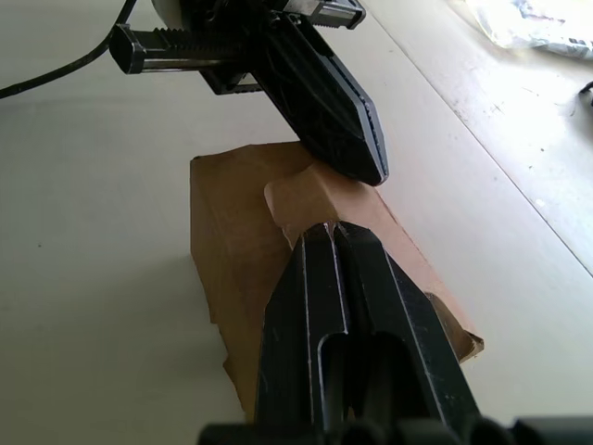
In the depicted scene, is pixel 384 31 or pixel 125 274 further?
pixel 384 31

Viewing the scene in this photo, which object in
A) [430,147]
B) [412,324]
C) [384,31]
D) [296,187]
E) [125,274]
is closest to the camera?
[412,324]

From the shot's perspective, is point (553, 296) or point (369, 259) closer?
point (369, 259)

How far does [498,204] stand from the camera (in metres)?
0.244

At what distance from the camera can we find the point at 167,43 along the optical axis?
4.57 inches

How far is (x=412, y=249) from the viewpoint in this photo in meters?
0.124

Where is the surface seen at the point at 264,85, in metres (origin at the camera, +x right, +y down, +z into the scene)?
(-0.013, -0.053, 0.141)

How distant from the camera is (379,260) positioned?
74 millimetres

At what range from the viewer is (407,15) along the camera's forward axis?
0.410m

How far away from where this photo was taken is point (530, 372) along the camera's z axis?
0.173 m

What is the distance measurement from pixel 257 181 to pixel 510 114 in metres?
0.292

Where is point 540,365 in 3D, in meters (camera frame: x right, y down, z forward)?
(0.120, 0.071, 0.176)

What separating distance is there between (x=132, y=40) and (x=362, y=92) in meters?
0.080

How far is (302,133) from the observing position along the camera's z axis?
139mm

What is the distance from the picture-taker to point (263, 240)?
11.7 cm

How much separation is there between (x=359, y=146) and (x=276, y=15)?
0.057 meters

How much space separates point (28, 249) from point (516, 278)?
0.255m

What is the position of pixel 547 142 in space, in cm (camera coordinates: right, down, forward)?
(21.2, -6.7, 30.2)

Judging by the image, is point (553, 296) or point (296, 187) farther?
point (553, 296)

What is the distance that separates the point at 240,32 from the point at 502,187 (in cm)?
21.2

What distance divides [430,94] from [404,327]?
0.988 ft

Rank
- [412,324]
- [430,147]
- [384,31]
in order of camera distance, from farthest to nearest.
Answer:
[384,31] → [430,147] → [412,324]

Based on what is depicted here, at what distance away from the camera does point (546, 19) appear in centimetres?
43.2
